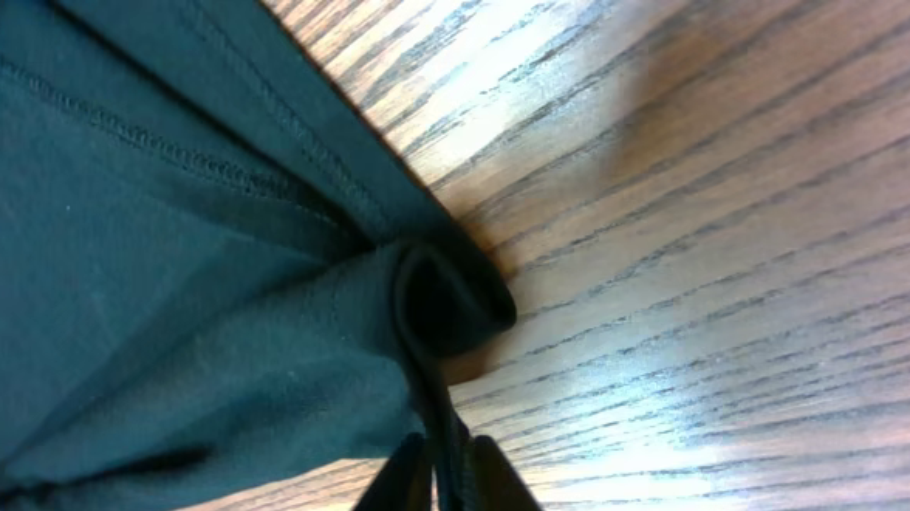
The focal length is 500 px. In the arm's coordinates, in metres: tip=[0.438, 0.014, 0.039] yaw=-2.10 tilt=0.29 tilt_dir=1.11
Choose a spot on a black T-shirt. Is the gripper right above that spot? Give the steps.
Black T-shirt: at (435, 310)
Spot straight below the gripper: (492, 343)
Offset right in the picture ~ -0.014 m
Offset up in the picture ~ 0.009 m
Picture right, in the arm's axes = (cos(yaw), sin(yaw)) = (cos(-2.10), sin(-2.10)) = (-0.505, -0.863)
Picture up, in the arm's axes = (-sin(yaw), cos(yaw)) = (0.863, -0.505)
Move = offset right * picture right + offset up * picture up = -0.014 * (-0.505, -0.863) + 0.009 * (0.863, -0.505) = (0.015, 0.008) m
Goal = tip + move = (0.438, 0.014) + (0.015, 0.008) = (0.453, 0.022) m
Length of the move = sqrt(0.015**2 + 0.008**2) = 0.017 m
Lined up (within 0.02 m)? 0.017 < 0.02, so yes
